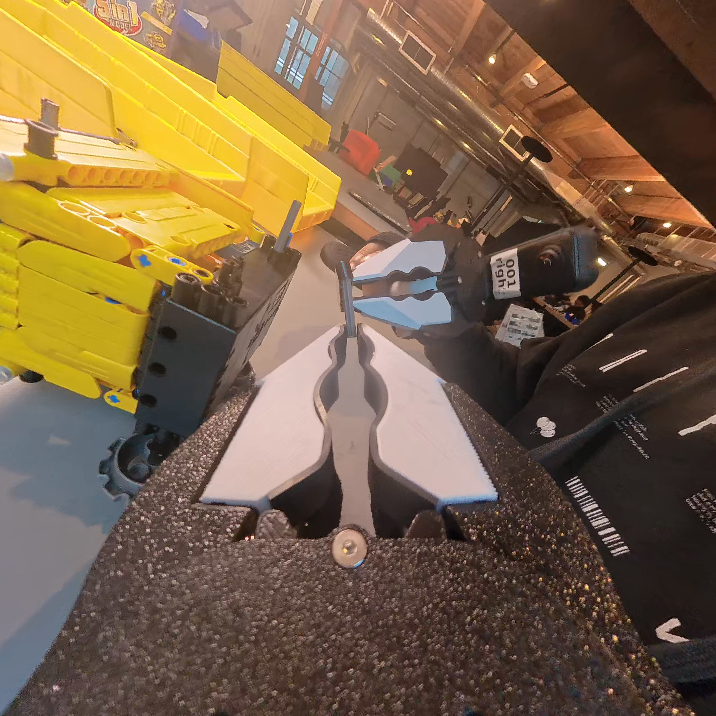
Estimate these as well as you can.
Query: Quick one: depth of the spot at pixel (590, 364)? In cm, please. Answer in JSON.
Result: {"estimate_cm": 27.0}
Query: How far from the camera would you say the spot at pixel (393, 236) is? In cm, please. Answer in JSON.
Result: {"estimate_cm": 25.4}
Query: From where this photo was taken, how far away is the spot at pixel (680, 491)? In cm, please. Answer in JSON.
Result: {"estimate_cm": 17.0}
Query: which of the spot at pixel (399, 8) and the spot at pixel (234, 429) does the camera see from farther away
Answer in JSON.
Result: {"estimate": "spot at pixel (399, 8)"}
